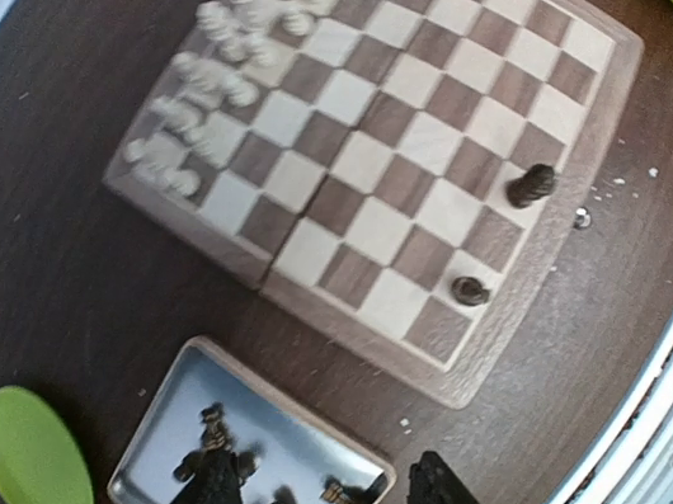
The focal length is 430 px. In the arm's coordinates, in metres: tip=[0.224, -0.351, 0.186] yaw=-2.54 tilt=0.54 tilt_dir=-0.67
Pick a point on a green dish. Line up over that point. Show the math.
Green dish: pixel (33, 457)
Spot straight below the gripper: (369, 364)
Gap right in the image ≈ -0.305 m
Gap up in the image ≈ -0.122 m
Image right, in the arm's axes = (cos(yaw), sin(yaw)) = (cos(-2.54), sin(-2.54)) = (-0.824, -0.566)
Image up, in the arm's axes = (-sin(yaw), cos(yaw)) = (0.566, -0.824)
Move = gap right × image right + gap up × image up = -0.305 × (-0.824, -0.566) + (-0.122) × (0.566, -0.824) = (0.182, 0.273) m
Target = tip + move = (0.224, -0.351) + (0.182, 0.273) = (0.406, -0.078) m
Length of the move = √(0.182² + 0.273²) = 0.328 m
Lined up before moving (within 0.02 m)? 0.328 ≥ 0.02, so no
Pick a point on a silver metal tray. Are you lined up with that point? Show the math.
Silver metal tray: pixel (301, 451)
Spot straight below the gripper: (369, 364)
Gap right in the image ≈ -0.046 m
Gap up in the image ≈ -0.068 m
Image right, in the arm's axes = (cos(yaw), sin(yaw)) = (cos(-2.54), sin(-2.54)) = (-0.824, -0.566)
Image up, in the arm's axes = (-sin(yaw), cos(yaw)) = (0.566, -0.824)
Move = gap right × image right + gap up × image up = -0.046 × (-0.824, -0.566) + (-0.068) × (0.566, -0.824) = (-0.001, 0.082) m
Target = tip + move = (0.224, -0.351) + (-0.001, 0.082) = (0.223, -0.269) m
Length of the move = √((-0.001)² + 0.082²) = 0.082 m
Lined up (within 0.02 m)? 0.082 ≥ 0.02, so no
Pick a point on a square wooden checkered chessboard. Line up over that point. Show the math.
Square wooden checkered chessboard: pixel (448, 70)
Spot straight below the gripper: (369, 364)
Gap right in the image ≈ 0.053 m
Gap up in the image ≈ 0.177 m
Image right, in the arm's axes = (cos(yaw), sin(yaw)) = (cos(-2.54), sin(-2.54)) = (-0.824, -0.566)
Image up, in the arm's axes = (-sin(yaw), cos(yaw)) = (0.566, -0.824)
Move = gap right × image right + gap up × image up = 0.053 × (-0.824, -0.566) + 0.177 × (0.566, -0.824) = (0.057, -0.176) m
Target = tip + move = (0.224, -0.351) + (0.057, -0.176) = (0.281, -0.527) m
Length of the move = √(0.057² + (-0.176)²) = 0.185 m
Lined up before moving (within 0.02 m)? 0.185 ≥ 0.02, so no
